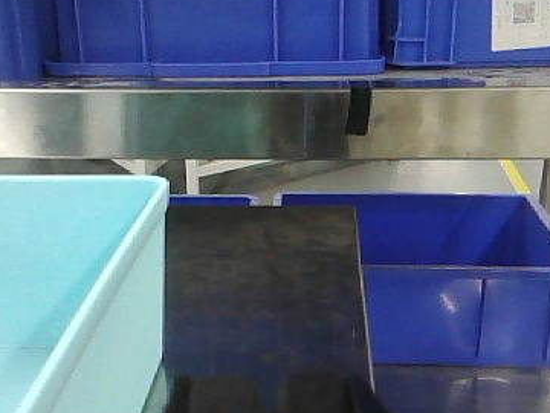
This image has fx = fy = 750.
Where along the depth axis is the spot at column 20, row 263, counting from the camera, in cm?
Its depth is about 41.7 cm.
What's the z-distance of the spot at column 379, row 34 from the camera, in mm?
Its depth is about 804 mm.
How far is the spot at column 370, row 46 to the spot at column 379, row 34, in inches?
approx 1.3 in
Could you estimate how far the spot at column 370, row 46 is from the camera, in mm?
779 mm from the camera.
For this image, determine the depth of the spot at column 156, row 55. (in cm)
78.0 cm, roughly.
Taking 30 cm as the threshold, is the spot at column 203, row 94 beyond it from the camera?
yes
